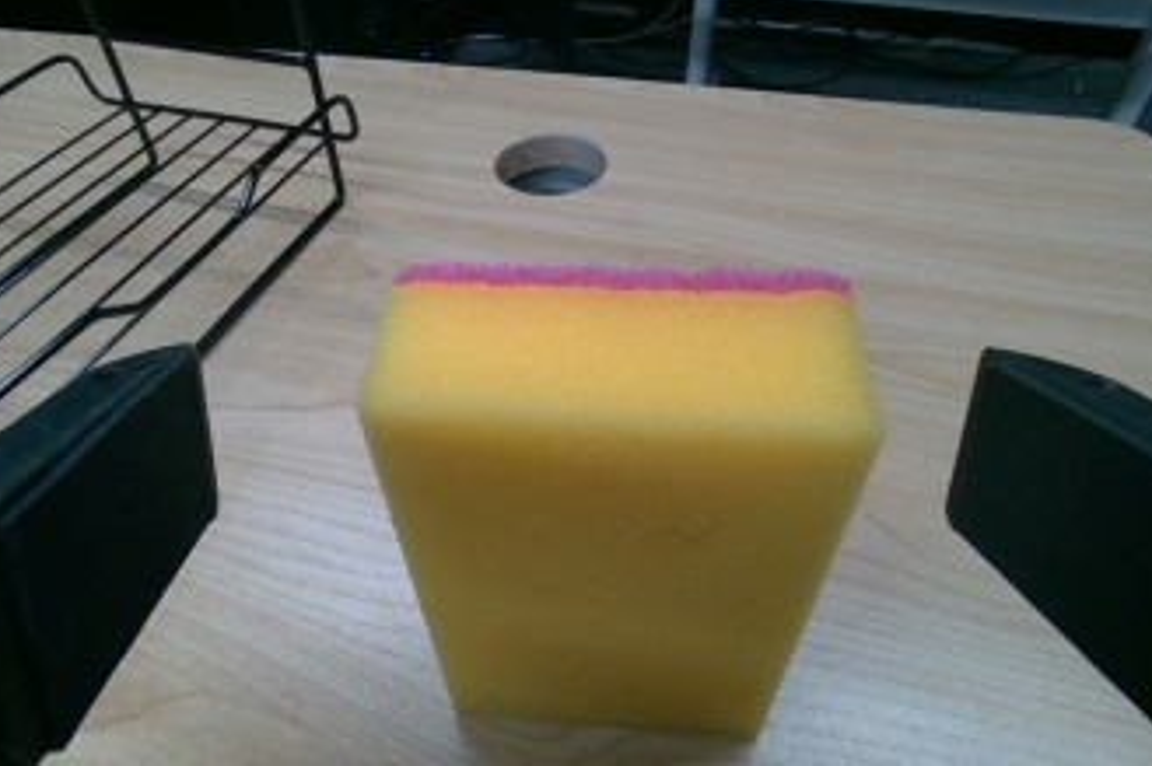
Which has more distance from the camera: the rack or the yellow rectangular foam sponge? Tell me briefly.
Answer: My answer is the rack.
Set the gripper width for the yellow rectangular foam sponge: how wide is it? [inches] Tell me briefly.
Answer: Just about 2.6 inches.
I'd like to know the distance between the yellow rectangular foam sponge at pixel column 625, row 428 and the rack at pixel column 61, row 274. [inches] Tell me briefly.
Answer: 11.4 inches
